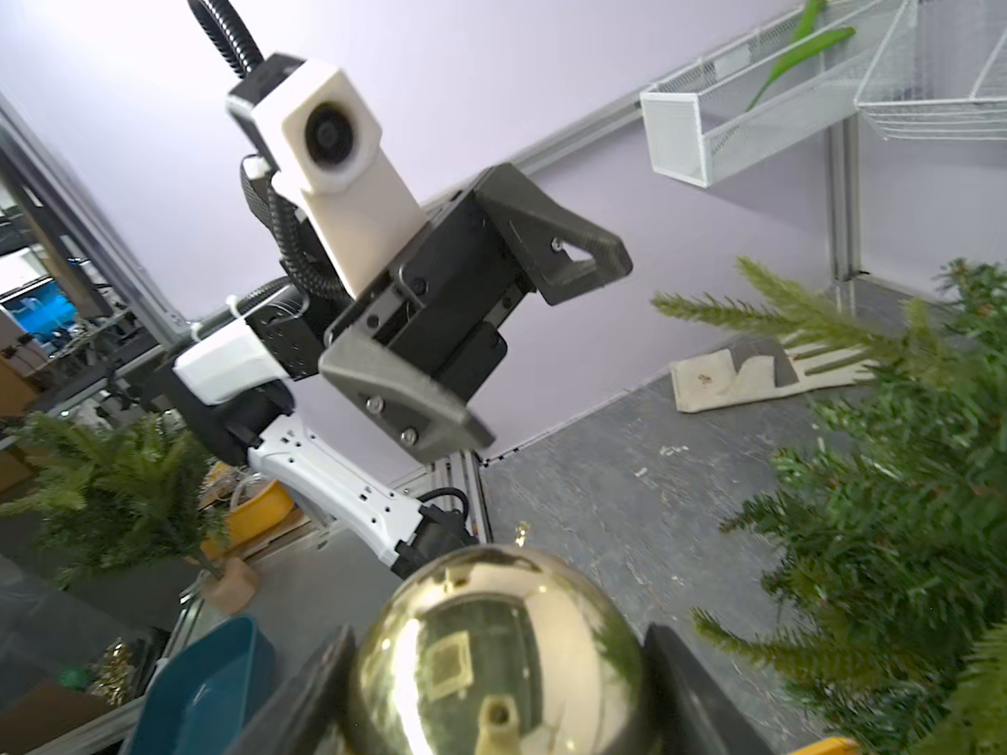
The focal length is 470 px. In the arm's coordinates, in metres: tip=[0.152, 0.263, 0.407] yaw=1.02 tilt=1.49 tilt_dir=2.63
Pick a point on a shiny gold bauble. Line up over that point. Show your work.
Shiny gold bauble: at (497, 721)
Where the gripper would land: (497, 658)
Offset right in the image ≈ 0.007 m
Offset up in the image ≈ -0.019 m
Image right, in the arm's axes = (cos(yaw), sin(yaw)) = (cos(1.02), sin(1.02)) = (0.523, 0.852)
Image up, in the arm's axes = (-sin(yaw), cos(yaw)) = (-0.852, 0.523)
Move = offset right × image right + offset up × image up = 0.007 × (0.523, 0.852) + (-0.019) × (-0.852, 0.523) = (0.020, -0.004) m
Goal = tip + move = (0.152, 0.263) + (0.020, -0.004) = (0.172, 0.259) m
Distance to move = √(0.020² + (-0.004)²) = 0.02040 m
Already lined up (within 0.02 m)? 0.02040 ≥ 0.02, so no
